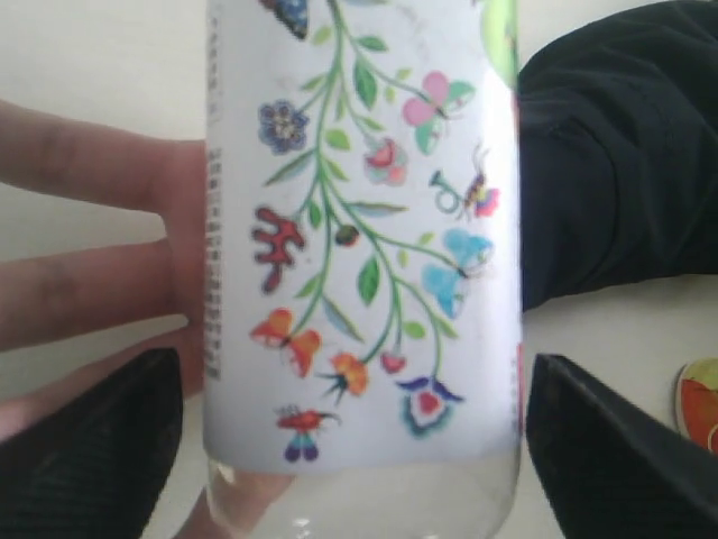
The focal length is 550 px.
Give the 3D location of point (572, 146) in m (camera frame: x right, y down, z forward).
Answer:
(0.084, -0.038, 0.216)

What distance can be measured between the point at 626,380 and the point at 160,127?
278mm

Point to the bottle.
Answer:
(359, 224)

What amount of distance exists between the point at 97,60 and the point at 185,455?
0.480 ft

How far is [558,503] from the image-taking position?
0.11m

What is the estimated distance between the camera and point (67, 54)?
0.657 ft

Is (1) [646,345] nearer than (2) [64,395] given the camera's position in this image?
No

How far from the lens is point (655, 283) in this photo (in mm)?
350

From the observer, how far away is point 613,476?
0.09 metres

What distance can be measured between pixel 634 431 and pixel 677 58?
22.3cm

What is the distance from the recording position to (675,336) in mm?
348

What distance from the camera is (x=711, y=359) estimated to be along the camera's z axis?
1.150ft

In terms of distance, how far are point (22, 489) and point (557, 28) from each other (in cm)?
36.8

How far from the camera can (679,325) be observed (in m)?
0.35

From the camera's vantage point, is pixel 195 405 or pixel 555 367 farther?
pixel 195 405

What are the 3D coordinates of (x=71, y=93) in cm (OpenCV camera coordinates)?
(-10.1, -5.4, 19.8)

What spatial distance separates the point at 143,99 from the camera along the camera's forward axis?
0.697 ft

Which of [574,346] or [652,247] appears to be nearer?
[652,247]
